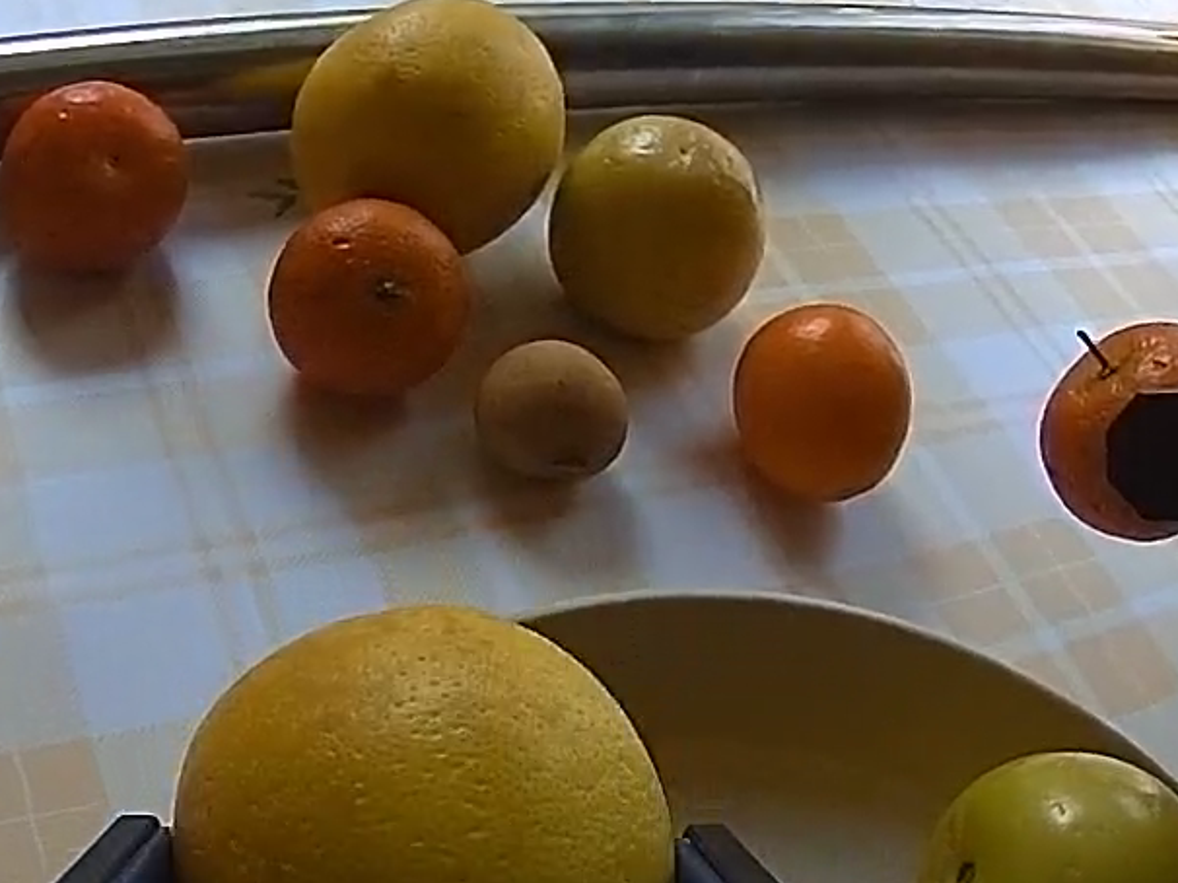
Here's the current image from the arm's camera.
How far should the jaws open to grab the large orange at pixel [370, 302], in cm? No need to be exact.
4 centimeters
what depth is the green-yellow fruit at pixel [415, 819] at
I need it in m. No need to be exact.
0.12 meters
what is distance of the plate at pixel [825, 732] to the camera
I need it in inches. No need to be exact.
9 inches
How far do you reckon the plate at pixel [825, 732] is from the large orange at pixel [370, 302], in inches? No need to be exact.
4 inches
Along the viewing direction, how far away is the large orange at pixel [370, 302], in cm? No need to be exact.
27 centimeters
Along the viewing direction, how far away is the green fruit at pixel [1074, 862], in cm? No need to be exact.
19 centimeters
